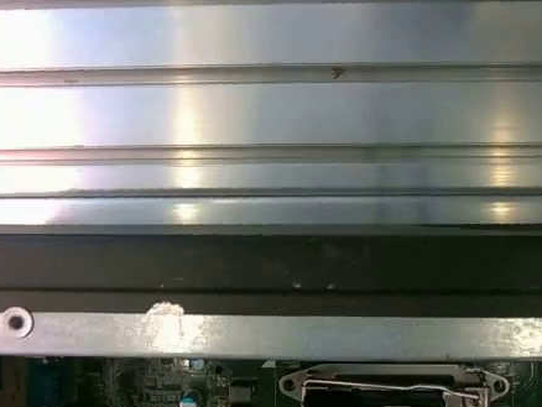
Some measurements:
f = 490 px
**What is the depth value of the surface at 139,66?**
I'd say 26.2 centimeters.

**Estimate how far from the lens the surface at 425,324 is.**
About 7.0 centimeters from the camera.

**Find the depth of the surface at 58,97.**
About 26.6 centimeters.

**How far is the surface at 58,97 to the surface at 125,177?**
Best guess: 5.4 centimeters.

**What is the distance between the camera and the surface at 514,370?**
It's about 21.3 centimeters away.

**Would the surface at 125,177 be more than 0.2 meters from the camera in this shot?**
Yes

